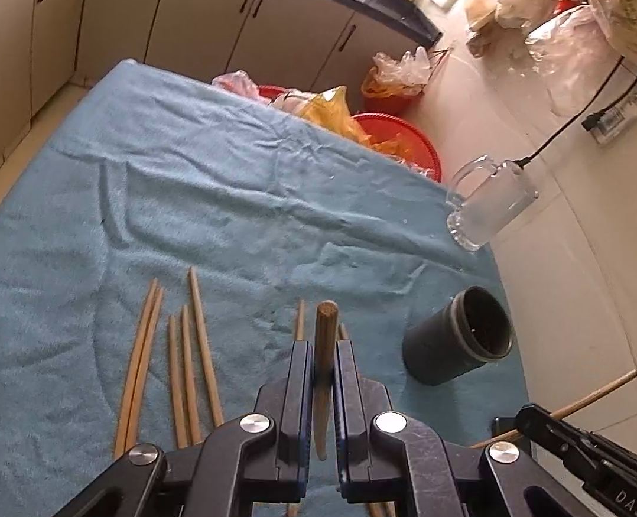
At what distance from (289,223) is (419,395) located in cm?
24.8

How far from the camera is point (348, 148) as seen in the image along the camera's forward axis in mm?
573

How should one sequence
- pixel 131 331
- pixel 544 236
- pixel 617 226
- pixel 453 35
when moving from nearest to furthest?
1. pixel 131 331
2. pixel 617 226
3. pixel 544 236
4. pixel 453 35

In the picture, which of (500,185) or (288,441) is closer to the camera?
(288,441)

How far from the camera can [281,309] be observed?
0.355 meters

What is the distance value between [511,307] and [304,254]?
505 mm

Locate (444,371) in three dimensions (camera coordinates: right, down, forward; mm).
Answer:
(134, 120, 358)

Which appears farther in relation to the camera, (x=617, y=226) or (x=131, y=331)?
(x=617, y=226)

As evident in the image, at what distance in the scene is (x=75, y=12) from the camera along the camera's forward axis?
3.203 ft

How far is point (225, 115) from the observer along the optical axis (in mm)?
482

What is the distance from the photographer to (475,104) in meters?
0.927

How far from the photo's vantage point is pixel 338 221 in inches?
18.00

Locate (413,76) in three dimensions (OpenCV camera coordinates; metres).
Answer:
(0.329, -0.631, 1.119)

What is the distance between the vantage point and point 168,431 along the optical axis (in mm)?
244

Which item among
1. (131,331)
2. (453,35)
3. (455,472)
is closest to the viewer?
(455,472)

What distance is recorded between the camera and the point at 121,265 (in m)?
0.298

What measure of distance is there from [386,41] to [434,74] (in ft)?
0.813

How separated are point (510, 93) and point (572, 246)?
0.475 m

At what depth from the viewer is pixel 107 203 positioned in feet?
1.057

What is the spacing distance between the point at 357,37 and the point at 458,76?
0.456m

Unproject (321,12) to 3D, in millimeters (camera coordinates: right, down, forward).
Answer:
(7, -931, 1148)

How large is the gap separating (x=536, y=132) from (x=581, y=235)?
0.953ft
